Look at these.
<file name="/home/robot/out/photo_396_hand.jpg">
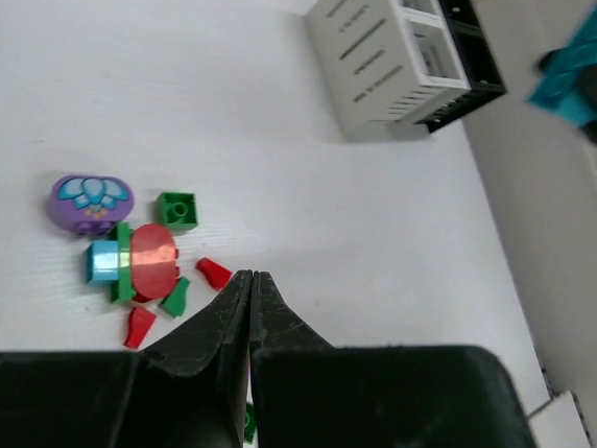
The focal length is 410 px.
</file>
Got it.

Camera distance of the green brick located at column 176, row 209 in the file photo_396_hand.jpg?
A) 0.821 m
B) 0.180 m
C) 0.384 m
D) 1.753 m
C)

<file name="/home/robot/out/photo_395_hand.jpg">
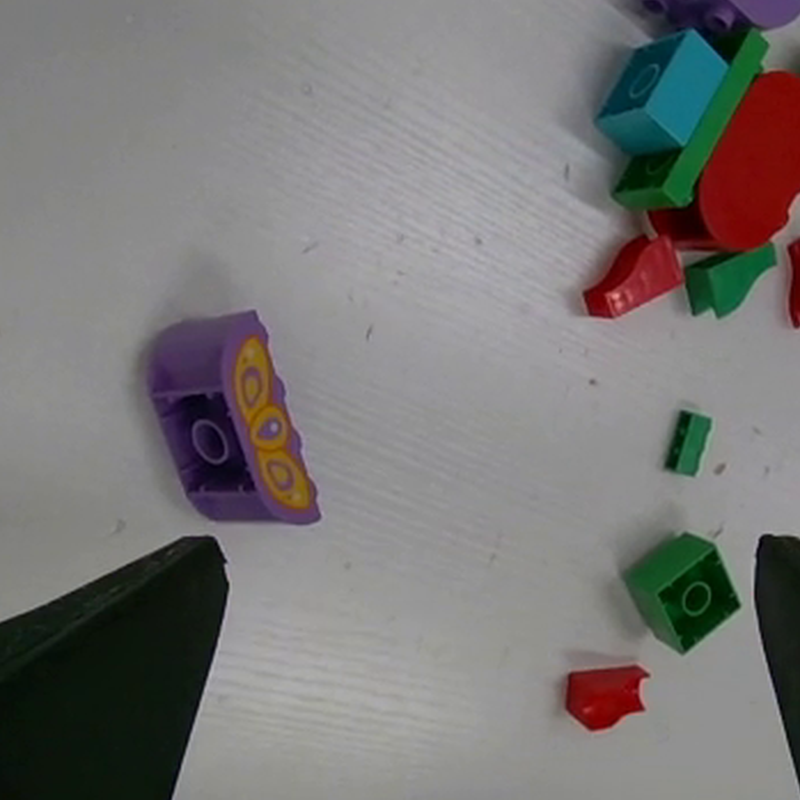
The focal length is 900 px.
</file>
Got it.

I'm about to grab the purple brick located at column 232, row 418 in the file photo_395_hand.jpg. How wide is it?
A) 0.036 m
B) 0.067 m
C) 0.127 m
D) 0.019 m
A)

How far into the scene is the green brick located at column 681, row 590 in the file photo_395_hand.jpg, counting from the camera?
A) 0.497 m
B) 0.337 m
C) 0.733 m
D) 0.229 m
B)

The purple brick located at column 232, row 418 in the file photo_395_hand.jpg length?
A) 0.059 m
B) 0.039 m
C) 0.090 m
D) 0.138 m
A)

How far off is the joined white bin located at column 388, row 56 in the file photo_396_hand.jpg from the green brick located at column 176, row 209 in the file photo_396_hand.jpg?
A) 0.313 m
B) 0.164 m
A)

